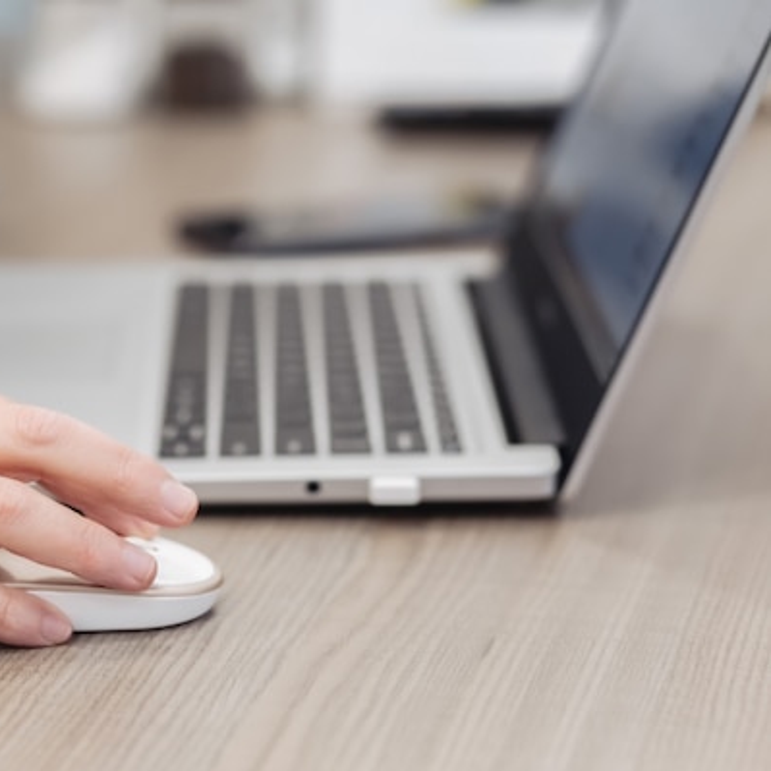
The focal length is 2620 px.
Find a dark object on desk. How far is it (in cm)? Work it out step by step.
Pixel: (352, 227)
Opposite edges: (178, 234), (511, 215)
Apparent size = √((511 − 178)² + (234 − 215)²) = 334 px
True size ≈ 14.9 cm
Distance = focal length × true size / apparent size = 2620 × 14.9 / 334 = 116.9 cm
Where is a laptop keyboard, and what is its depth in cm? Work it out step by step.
Pixel: (300, 371)
Opposite edges: (172, 368), (443, 379)
Apparent size = √((443 − 172)² + (379 − 368)²) = 271 px
True size ≈ 9.5 cm
Distance = focal length × true size / apparent size = 2620 × 9.5 / 271 = 91.8 cm
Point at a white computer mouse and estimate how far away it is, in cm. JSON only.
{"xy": [80, 596], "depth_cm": 76.6}
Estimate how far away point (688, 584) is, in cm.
79.9
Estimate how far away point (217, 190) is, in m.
1.296
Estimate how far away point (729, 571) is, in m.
0.806
